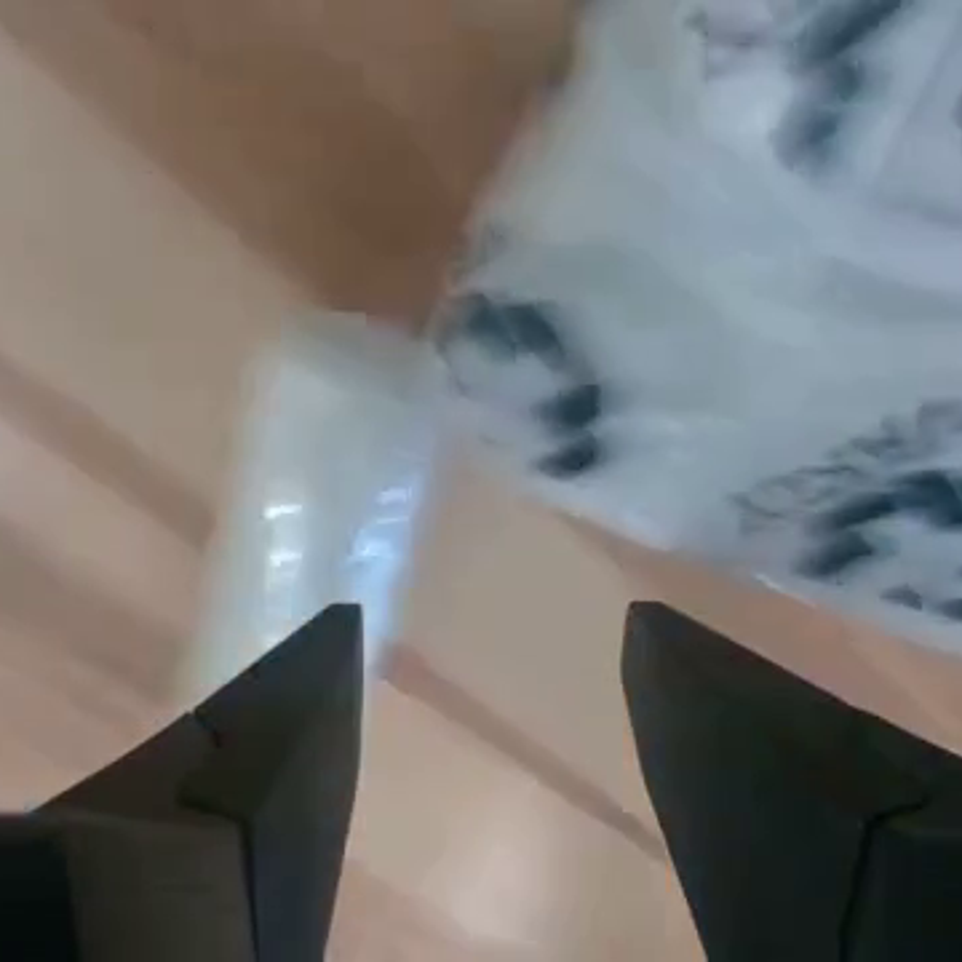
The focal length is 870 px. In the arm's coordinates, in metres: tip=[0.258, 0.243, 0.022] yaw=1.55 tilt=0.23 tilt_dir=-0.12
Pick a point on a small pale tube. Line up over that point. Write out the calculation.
Small pale tube: at (316, 522)
Where the gripper would land: (480, 494)
Offset right in the image ≈ -0.026 m
Offset up in the image ≈ -0.005 m
Image right, in the arm's axes = (cos(yaw), sin(yaw)) = (cos(1.55), sin(1.55)) = (0.021, 1.000)
Image up, in the arm's axes = (-sin(yaw), cos(yaw)) = (-1.000, 0.021)
Move = offset right * image right + offset up * image up = -0.026 * (0.021, 1.000) + (-0.005) * (-1.000, 0.021) = (0.004, -0.026) m
Goal = tip + move = (0.258, 0.243) + (0.004, -0.026) = (0.262, 0.217) m
Distance to move = sqrt(0.004^2 + (-0.026)^2) = 0.026 m
Already lined up (within 0.02 m)? 0.026 >= 0.02, so no
